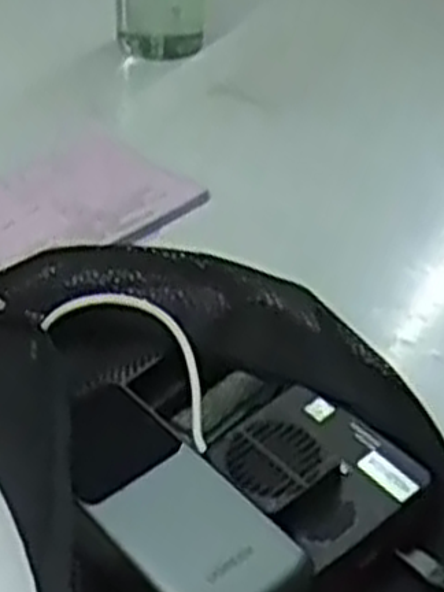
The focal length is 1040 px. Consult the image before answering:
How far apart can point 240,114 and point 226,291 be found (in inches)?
9.02

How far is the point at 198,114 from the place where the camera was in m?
0.750

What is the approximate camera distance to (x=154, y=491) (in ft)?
1.316

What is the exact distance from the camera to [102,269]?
539 millimetres

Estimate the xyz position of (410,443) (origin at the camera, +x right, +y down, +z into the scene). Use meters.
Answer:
(0.079, 0.062, 0.445)

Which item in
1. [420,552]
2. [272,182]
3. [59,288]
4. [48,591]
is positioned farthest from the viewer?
[272,182]

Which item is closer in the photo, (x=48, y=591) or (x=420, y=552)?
(x=48, y=591)

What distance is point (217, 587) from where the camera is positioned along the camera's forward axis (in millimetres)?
372

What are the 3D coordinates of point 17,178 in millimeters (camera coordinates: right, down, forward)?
(-131, -75, 657)

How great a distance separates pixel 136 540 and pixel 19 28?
2.118ft

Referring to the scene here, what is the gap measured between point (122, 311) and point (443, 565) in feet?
0.616

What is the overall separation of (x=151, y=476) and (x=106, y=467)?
0.061ft

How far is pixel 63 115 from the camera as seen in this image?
750mm

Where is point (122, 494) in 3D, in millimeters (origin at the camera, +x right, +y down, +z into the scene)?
(-39, 77, 400)

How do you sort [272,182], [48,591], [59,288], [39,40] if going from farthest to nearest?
[39,40] → [272,182] → [59,288] → [48,591]

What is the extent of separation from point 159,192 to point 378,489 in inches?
11.55

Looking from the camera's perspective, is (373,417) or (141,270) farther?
(141,270)

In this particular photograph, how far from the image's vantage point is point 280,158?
0.743 m

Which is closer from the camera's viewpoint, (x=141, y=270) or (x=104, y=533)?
(x=104, y=533)

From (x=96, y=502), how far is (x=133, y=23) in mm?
507

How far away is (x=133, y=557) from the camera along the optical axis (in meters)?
0.383

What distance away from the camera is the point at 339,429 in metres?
0.451

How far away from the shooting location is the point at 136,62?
31.83 inches
